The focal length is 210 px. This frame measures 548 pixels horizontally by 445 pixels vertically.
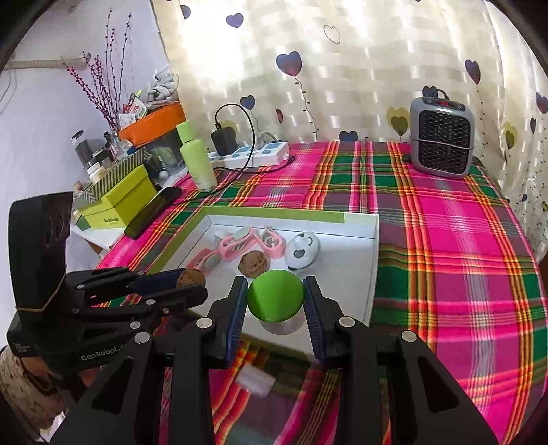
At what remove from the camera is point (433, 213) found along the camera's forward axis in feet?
0.718

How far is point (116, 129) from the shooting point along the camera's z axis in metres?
0.619

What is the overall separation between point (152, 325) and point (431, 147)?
15.91 inches

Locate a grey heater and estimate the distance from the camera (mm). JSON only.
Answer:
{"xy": [442, 137], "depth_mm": 224}

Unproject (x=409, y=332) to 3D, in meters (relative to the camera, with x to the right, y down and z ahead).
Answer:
(0.055, 0.041, 0.064)

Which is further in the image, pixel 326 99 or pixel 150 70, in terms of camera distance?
pixel 150 70

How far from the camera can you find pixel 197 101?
0.535m

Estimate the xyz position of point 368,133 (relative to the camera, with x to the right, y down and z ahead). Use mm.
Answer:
(233, -237, 441)

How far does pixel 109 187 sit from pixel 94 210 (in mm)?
105

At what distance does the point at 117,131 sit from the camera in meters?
0.623

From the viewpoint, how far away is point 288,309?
0.106 metres

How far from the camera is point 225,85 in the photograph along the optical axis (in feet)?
1.611

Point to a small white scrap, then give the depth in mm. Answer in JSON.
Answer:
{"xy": [255, 378], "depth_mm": 123}

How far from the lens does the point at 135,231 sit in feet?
1.223

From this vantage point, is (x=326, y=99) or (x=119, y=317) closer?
(x=119, y=317)

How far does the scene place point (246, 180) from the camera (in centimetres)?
40.6

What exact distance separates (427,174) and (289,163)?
274 millimetres

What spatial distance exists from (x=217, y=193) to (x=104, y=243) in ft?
1.121
